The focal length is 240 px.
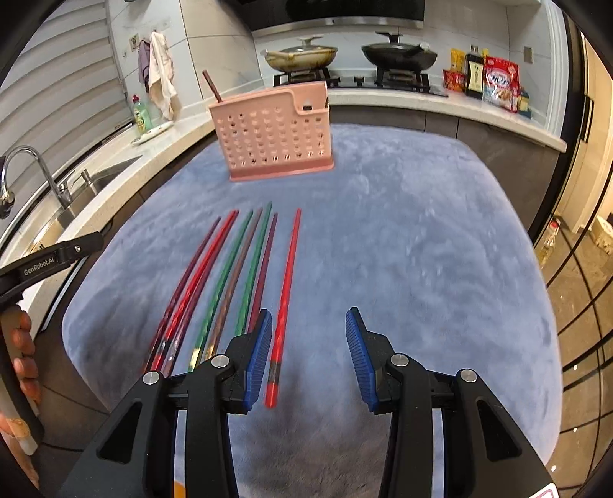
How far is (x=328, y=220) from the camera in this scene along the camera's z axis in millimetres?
294

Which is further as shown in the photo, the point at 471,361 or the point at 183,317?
the point at 183,317

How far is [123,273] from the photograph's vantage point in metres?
0.277

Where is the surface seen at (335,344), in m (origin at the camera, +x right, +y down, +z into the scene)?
(0.023, 0.073, 0.190)

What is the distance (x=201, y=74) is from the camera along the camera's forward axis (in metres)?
0.663

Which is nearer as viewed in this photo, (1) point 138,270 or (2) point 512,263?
(2) point 512,263

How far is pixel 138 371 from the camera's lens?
17.9cm

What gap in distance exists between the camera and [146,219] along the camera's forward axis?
363mm

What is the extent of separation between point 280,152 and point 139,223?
0.947ft

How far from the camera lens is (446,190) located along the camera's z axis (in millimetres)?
313

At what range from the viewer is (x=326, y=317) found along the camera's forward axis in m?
0.208

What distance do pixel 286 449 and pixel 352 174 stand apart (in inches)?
14.55

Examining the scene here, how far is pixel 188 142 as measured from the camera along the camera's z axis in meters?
0.560

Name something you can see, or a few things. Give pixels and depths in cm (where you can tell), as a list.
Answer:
- holder (274, 132): 32.5 cm
- red chopstick (286, 295): 22.5 cm
- floor (567, 249)

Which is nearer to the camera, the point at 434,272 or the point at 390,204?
the point at 434,272

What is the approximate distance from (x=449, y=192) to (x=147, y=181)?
628 millimetres

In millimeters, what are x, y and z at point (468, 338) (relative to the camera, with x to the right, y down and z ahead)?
(145, 73, 170)

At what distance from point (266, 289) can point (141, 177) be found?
18.07 inches
